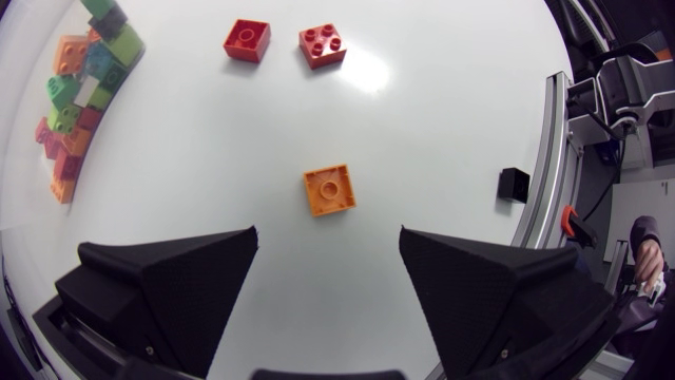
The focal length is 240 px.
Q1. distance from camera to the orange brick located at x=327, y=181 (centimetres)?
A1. approx. 16.8 cm

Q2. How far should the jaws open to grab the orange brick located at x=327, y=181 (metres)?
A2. approx. 0.032 m

